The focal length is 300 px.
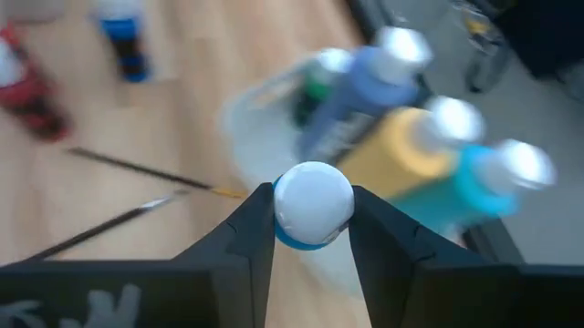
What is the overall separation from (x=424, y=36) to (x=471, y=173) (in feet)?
6.283

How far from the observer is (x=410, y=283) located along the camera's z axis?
0.209ft

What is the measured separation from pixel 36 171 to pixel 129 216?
0.286 ft

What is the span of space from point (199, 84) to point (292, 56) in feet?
0.400

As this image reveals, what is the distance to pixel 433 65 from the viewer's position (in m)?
1.701

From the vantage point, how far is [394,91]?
0.187 metres

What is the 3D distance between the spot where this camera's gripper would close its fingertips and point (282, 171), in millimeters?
198

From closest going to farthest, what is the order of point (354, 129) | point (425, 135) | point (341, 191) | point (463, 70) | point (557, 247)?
point (341, 191)
point (425, 135)
point (354, 129)
point (557, 247)
point (463, 70)

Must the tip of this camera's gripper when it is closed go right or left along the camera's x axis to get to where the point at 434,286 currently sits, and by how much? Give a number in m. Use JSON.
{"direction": "right", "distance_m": 0.017}

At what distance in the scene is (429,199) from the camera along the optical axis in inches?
7.51

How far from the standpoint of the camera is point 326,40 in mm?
393

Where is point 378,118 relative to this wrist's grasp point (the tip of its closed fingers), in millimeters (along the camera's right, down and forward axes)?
(50, -51, 94)

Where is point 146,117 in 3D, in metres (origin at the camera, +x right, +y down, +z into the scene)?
(-0.142, -0.047, 0.293)

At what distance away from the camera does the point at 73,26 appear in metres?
0.309

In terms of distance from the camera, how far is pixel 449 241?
6.6 cm

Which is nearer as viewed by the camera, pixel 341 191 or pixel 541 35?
pixel 341 191

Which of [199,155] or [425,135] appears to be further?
[199,155]

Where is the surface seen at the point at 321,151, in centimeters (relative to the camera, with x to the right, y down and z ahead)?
(2.9, -1.3, 26.7)

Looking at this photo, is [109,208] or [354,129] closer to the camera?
[354,129]

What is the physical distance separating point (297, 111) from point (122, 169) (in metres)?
0.178

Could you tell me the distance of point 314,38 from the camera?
0.389 metres

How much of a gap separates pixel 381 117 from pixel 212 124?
0.179 meters

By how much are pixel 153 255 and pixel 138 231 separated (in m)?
0.025

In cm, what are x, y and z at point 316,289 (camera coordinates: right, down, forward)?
(2.5, 11.5, 27.4)

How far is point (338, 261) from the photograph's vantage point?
28.8cm

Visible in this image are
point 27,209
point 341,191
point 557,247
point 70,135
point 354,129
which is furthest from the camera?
point 557,247

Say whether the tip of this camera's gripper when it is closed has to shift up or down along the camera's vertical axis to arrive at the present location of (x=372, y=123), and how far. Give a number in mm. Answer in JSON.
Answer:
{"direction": "up", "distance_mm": 48}
